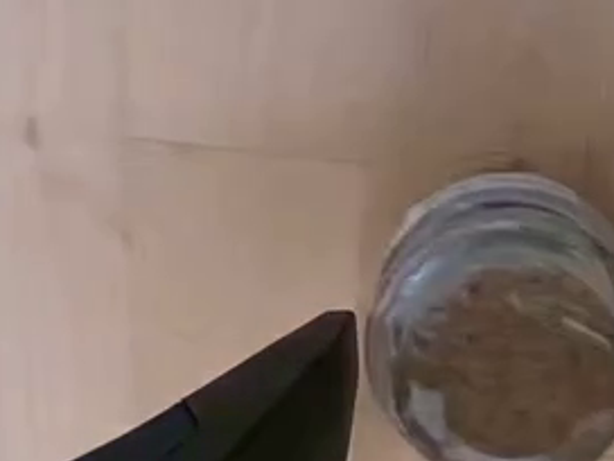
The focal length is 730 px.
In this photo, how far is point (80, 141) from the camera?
0.154 meters

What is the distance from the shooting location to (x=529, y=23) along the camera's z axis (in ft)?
0.420

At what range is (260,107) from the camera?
0.144 metres

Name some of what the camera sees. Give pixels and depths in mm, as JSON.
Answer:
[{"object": "small round jar", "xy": [511, 376], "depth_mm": 94}]

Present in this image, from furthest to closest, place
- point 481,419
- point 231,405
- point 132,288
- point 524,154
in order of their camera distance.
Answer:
point 132,288
point 524,154
point 481,419
point 231,405

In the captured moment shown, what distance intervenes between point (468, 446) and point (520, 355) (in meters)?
0.015

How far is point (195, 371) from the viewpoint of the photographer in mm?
162

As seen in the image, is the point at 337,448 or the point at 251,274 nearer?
the point at 337,448

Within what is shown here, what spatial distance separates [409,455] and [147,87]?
9.2cm

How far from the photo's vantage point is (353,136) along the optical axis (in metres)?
0.141

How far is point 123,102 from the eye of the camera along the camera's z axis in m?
0.150

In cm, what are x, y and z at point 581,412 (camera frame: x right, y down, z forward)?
(3.7, 2.5, 9.3)

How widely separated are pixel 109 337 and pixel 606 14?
0.119 meters

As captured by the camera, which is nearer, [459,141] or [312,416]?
[312,416]

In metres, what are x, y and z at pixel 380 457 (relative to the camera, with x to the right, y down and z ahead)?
(0.016, 0.049, 0.158)

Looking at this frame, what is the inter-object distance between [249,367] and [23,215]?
91 mm

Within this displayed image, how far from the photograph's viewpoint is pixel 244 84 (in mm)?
144

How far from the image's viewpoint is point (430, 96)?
0.136 meters
